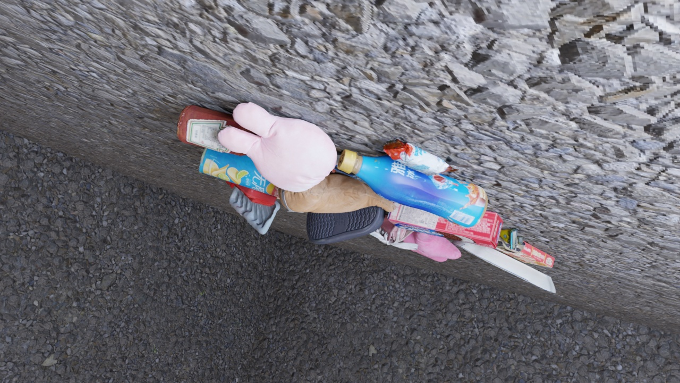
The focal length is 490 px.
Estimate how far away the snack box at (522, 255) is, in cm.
112.1
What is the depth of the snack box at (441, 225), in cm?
92.5
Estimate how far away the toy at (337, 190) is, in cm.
92.0
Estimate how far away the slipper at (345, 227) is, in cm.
109.8
